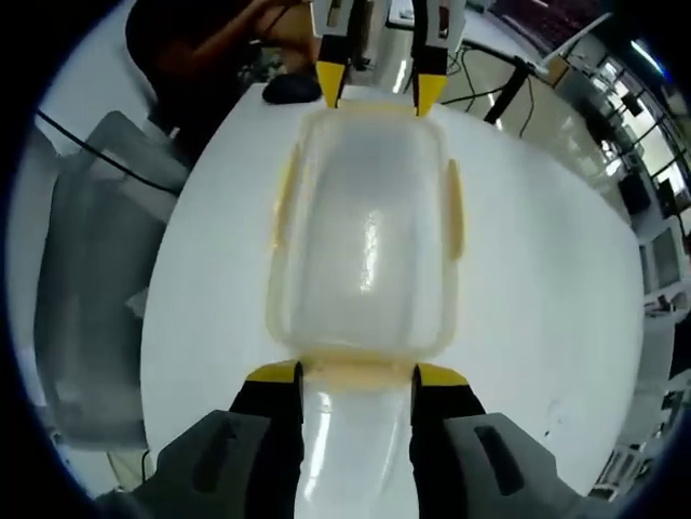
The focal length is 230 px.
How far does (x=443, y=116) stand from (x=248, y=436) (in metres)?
0.409

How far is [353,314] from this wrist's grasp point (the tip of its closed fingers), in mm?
85

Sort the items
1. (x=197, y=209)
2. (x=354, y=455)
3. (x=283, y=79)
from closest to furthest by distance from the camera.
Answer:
1. (x=354, y=455)
2. (x=197, y=209)
3. (x=283, y=79)

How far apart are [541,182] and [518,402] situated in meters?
0.343

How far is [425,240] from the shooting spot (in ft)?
0.766

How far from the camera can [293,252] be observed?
22.2 cm

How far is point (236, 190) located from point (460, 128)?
333mm

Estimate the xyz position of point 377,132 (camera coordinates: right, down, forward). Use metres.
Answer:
(0.029, -0.170, 0.263)

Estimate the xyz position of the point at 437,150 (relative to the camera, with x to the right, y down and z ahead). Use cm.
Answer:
(11.0, -15.0, 26.5)

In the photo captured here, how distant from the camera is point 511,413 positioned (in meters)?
0.187

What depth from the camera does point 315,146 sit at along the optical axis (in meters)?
0.254

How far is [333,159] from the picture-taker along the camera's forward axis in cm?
24.9

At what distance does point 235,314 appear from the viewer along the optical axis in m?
0.203

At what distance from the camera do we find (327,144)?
0.836ft

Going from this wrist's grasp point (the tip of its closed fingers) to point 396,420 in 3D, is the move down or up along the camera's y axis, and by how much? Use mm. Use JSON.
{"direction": "down", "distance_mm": 100}

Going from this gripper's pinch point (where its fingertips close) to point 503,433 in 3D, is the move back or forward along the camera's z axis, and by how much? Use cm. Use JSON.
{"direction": "back", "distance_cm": 8.3}

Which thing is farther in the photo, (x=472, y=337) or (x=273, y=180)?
(x=273, y=180)

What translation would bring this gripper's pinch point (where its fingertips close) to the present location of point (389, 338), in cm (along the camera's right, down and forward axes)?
(2.1, 1.6, 7.8)

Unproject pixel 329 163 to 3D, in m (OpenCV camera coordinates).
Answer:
(-0.029, -0.115, 0.247)

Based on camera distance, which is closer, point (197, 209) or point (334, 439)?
point (334, 439)

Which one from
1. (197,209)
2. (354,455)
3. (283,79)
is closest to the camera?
(354,455)

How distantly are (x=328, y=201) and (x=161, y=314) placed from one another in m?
0.242

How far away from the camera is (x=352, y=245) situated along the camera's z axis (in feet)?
0.746

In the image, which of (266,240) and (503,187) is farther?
(503,187)

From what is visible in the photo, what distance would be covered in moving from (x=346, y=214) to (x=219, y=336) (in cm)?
18.4

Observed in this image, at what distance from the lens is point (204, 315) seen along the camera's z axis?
0.655 feet

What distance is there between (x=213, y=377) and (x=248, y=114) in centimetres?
36.2
